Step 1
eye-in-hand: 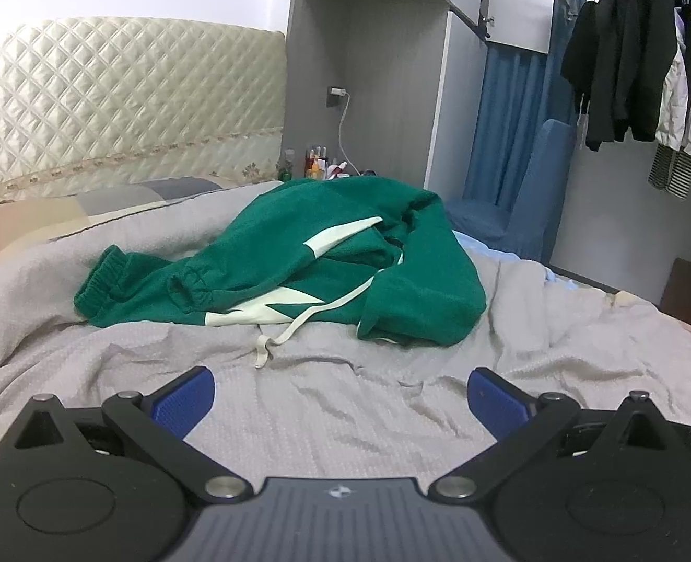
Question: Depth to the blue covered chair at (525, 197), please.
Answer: about 1.469 m

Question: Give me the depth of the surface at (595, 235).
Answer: about 2.003 m

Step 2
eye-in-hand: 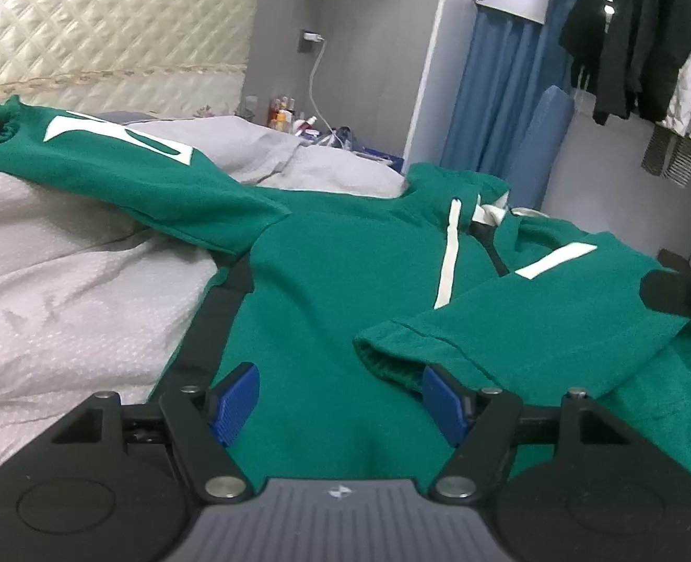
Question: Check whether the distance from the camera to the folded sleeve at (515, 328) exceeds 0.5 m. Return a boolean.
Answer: false

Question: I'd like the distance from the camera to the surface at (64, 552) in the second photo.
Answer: about 0.036 m

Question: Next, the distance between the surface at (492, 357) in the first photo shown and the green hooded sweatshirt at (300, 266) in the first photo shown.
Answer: about 0.334 m

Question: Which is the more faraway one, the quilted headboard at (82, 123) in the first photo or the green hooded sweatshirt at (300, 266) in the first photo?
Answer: the quilted headboard

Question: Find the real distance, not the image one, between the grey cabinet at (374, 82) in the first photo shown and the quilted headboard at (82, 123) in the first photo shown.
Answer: about 1.167 m

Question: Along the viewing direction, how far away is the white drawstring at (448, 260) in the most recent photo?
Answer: about 0.414 m

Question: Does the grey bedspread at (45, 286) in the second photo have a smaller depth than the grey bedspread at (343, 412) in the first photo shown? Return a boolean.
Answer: true

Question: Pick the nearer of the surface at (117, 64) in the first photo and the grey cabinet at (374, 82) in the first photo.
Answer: the surface at (117, 64) in the first photo

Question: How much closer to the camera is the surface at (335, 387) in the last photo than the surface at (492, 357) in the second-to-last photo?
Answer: 0.314 m

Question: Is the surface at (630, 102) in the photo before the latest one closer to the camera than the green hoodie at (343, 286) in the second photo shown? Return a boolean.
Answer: false

